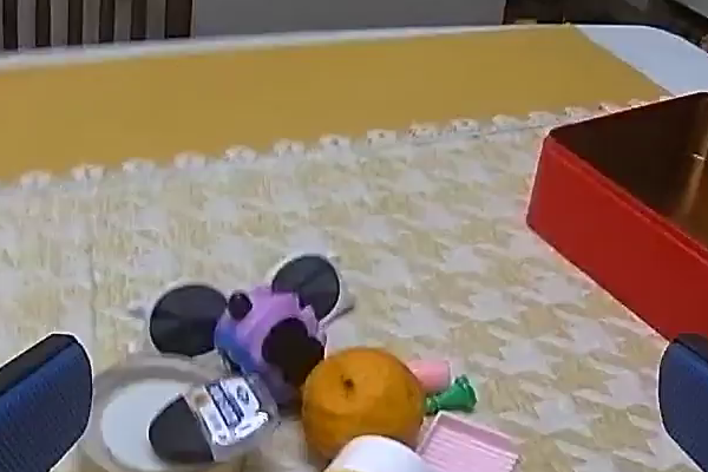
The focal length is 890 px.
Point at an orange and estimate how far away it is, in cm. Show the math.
Pixel: (362, 391)
Opposite edges: (301, 413), (421, 389)
Apparent span = sqrt((421 - 301)^2 + (413 - 389)^2) = 122 px
Real span ≈ 5.5 cm
Depth = focal length * real span / apparent span = 890 * 5.5 / 122 = 40.1 cm
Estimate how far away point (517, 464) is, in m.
0.40
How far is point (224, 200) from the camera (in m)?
0.61
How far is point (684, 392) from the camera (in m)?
0.12
